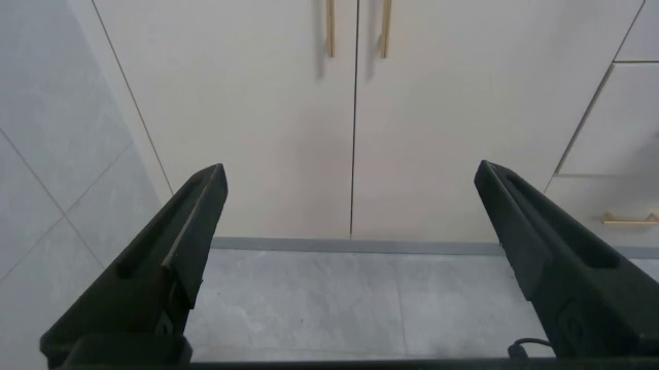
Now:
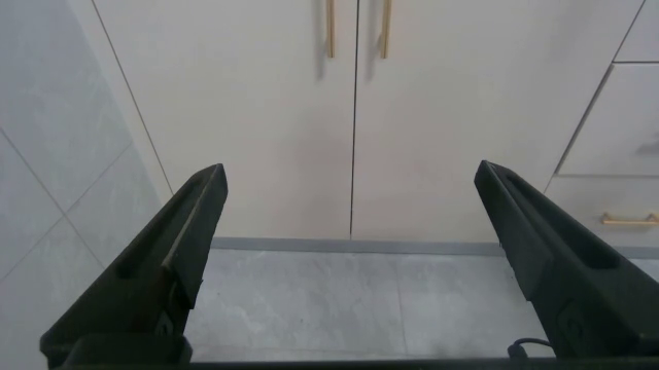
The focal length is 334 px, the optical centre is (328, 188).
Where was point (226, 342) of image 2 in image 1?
[226, 342]
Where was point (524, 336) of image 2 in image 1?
[524, 336]
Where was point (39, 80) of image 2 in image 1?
[39, 80]
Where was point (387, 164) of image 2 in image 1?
[387, 164]
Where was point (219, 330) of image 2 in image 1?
[219, 330]
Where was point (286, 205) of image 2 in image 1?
[286, 204]
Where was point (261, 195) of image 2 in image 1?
[261, 195]
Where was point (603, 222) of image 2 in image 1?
[604, 222]
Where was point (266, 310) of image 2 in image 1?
[266, 310]
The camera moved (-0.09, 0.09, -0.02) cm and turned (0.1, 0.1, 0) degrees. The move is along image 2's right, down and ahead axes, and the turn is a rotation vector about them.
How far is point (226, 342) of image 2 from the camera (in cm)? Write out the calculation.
Same point in image 1: (226, 342)
Lens distortion: small
Corrected for the turn = (226, 342) rotated by (-0.1, -0.1, 0) degrees = (225, 343)
Shift in x = 225 - 226 = -1 px, too small to triangulate
Estimated depth ≈ 76.7 cm
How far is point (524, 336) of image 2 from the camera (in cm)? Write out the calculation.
Same point in image 1: (524, 336)
Lens distortion: small
Corrected for the turn = (524, 336) rotated by (-0.1, -0.1, 0) degrees = (523, 337)
Shift in x = 523 - 524 = -1 px, too small to triangulate
Estimated depth ≈ 76.5 cm
